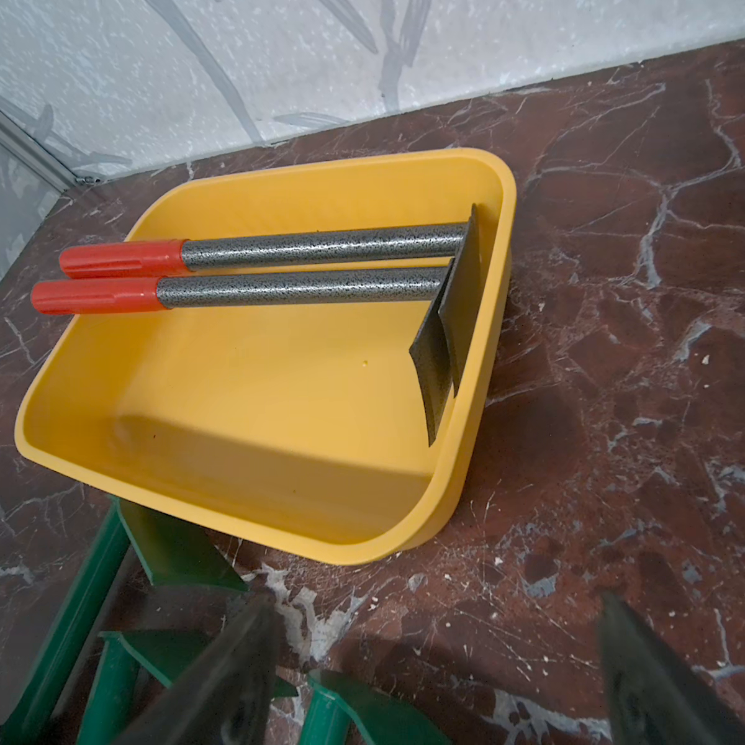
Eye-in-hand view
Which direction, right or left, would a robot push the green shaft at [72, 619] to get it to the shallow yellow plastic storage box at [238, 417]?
right
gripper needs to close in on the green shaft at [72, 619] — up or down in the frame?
down
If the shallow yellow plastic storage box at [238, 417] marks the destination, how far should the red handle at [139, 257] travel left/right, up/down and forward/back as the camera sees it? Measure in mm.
right by 76 mm, down by 118 mm, forward by 5 mm
